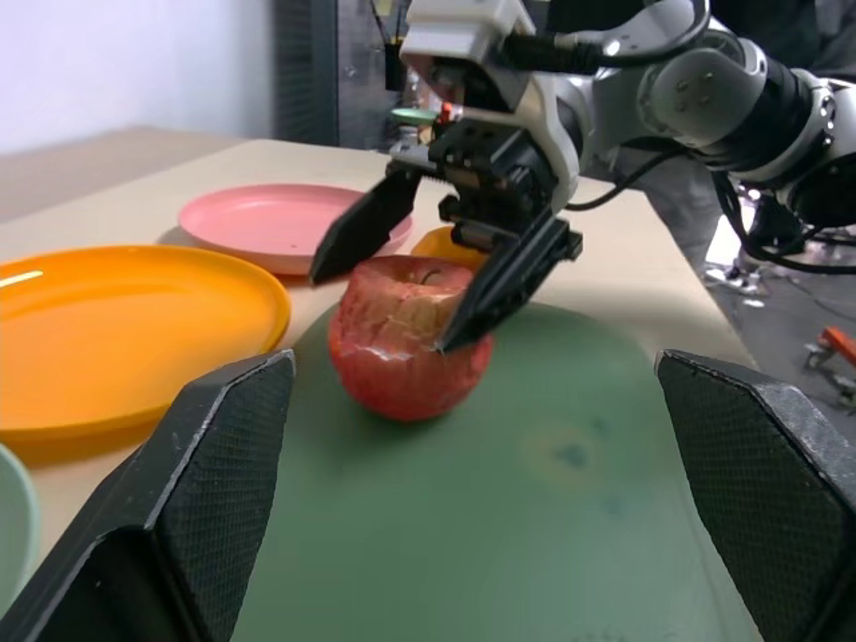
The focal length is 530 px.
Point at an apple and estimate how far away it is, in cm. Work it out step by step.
Location: (399, 300)
Opposite edges: (383, 257), (432, 416)
Apparent span = √((432 - 383)² + (416 - 257)²) = 166 px
Physical span ≈ 7.6 cm
Distance = focal length · physical span / apparent span = 530 · 7.6 / 166 = 24.3 cm
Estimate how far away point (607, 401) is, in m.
0.28
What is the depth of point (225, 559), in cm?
7.0
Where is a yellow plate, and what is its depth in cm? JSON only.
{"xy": [109, 328], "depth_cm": 30.6}
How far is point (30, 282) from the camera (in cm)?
31.9
